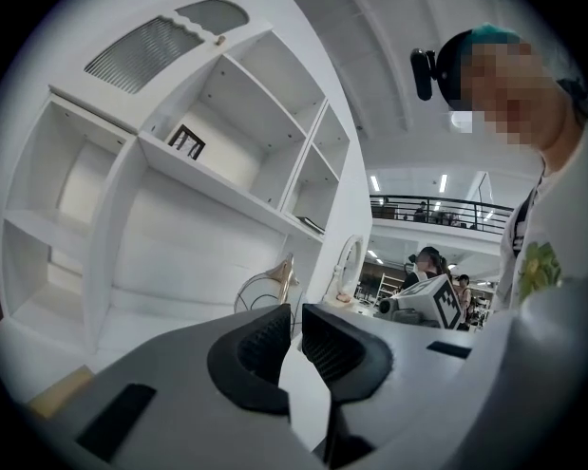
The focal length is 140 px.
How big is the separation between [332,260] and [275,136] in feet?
3.674

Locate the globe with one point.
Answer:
(265, 287)

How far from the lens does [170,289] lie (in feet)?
1.398

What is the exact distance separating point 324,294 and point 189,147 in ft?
4.741

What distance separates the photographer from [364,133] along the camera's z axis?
13.201ft

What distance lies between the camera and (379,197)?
446.2cm

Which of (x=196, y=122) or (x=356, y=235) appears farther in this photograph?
(x=356, y=235)

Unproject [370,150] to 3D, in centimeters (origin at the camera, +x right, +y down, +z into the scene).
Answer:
(265.9, -293.7, 416.8)

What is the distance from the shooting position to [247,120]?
1.519 ft

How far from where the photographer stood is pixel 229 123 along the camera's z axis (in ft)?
1.584

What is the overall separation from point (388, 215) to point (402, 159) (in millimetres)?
1880

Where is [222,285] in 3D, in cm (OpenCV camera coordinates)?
(-31.9, 22.6, 58.5)

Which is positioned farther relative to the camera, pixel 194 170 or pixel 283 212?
pixel 283 212

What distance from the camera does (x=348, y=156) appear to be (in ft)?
2.389

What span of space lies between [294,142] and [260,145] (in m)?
0.184

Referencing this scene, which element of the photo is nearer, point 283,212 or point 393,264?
point 283,212

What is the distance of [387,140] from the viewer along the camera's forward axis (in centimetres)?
370.0

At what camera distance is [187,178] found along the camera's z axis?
345 millimetres
